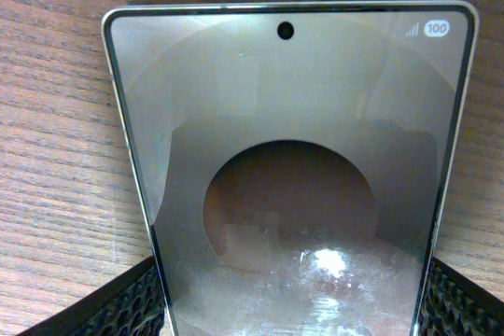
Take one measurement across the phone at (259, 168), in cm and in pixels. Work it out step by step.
Actual size ≈ 8.8 cm
Edges: (133, 168), (449, 168)
Size in the image = 449 - 133 = 316 px
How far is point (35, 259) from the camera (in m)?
0.097
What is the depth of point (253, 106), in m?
0.077
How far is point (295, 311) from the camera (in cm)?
9.9
